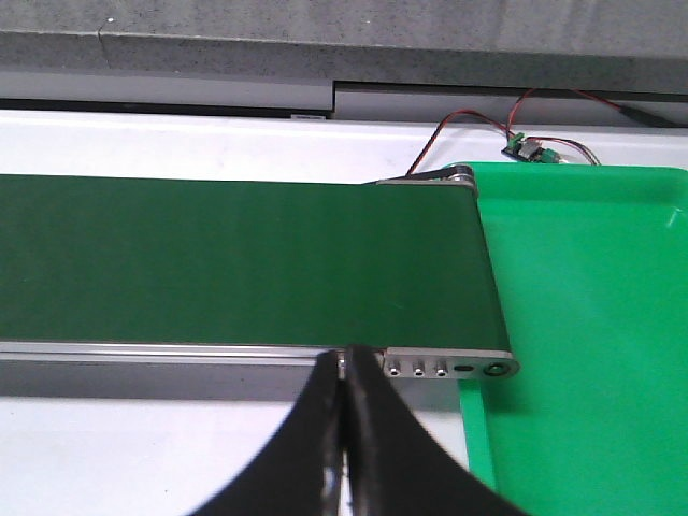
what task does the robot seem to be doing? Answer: The gripper is over the front edge of the dark green panel, but the exact task isn't clear from one photo.
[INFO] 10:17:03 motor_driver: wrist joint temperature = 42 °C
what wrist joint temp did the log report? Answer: The log reported 42 °C.
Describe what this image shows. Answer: A dark gripper reaches over a white surface toward a dark green panel with a metal edge, with a bright green tray-like area on the right and some wires and a small circuit board behind it.
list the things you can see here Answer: A dark gripper, a dark green panel with a metal edge, a bright green tray-like area, red and black wires, a small green circuit board and a grey speckled strip at the back.
Tell me the distance from the viewpoint to the green tray at (586, 321). Use a full sentence. Answer: Measured from the camera, the green tray at (586, 321) is 40.5 cm away.
If you stretched a string from the spot at (485, 450) straight to the green tray at (586, 321), how long would it be? Use a full sentence. Answer: The actual distance between the spot at (485, 450) and the green tray at (586, 321) is close to 15.1 cm.
So how far is the spot at (673, 326) from the spot at (545, 271)? Use a full sentence. Answer: distance from the spot at (673, 326) to the spot at (545, 271) is roughly 9.8 cm
